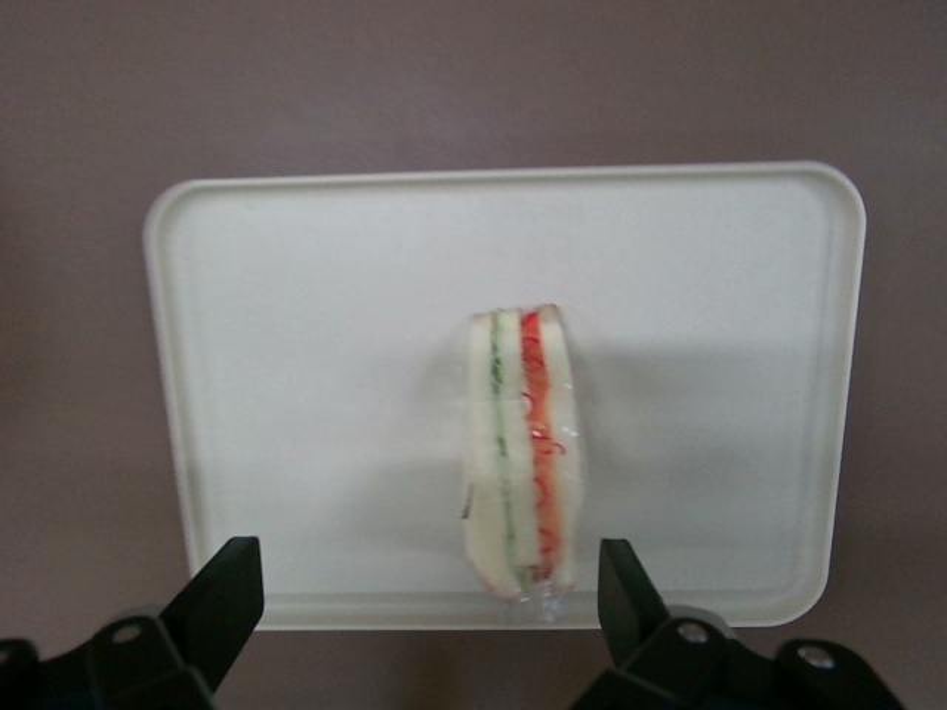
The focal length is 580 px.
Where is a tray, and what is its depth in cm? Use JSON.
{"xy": [296, 370], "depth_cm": 32.6}
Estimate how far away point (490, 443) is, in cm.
25.1
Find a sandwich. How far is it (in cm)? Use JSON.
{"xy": [518, 459], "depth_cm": 24.8}
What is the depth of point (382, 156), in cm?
30.3
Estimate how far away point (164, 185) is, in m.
0.310
